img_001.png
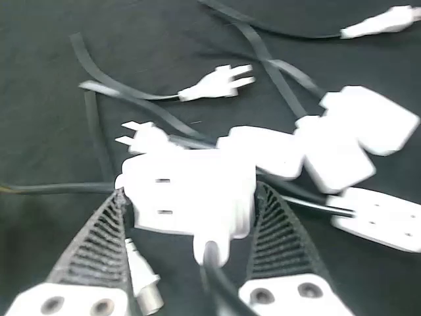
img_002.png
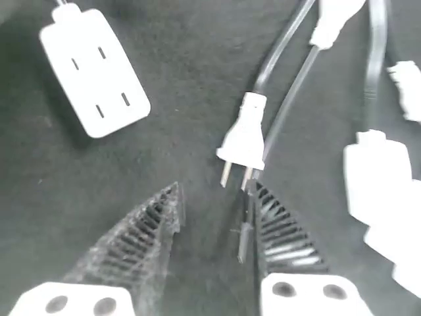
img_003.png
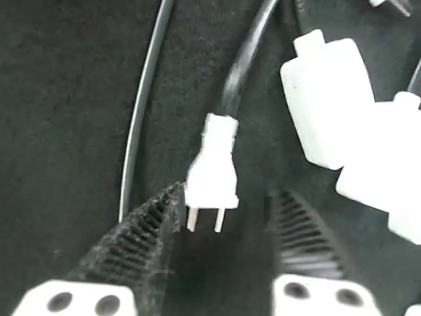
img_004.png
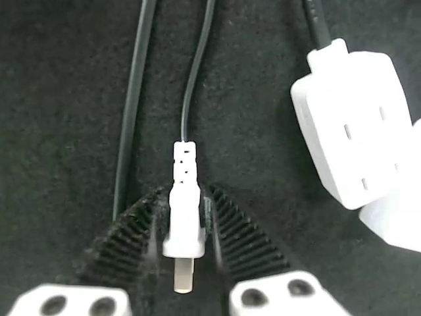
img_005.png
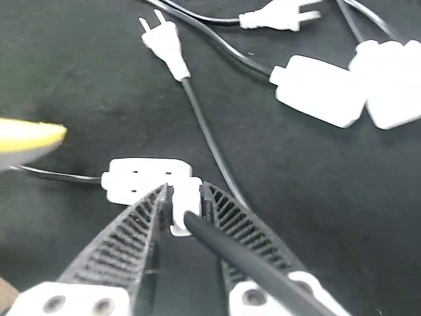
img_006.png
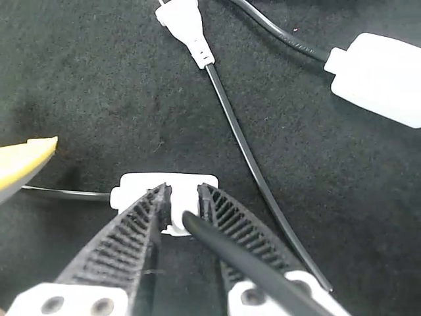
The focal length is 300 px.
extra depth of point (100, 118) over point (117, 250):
3.6in
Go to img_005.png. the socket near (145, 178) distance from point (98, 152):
2.1in
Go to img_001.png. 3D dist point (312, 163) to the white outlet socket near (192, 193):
4.7in
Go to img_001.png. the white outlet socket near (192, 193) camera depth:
4.7in
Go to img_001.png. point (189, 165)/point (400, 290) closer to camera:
point (189, 165)
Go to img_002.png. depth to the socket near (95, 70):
5.3in
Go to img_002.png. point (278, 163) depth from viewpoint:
7.3in
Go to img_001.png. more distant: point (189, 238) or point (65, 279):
point (189, 238)
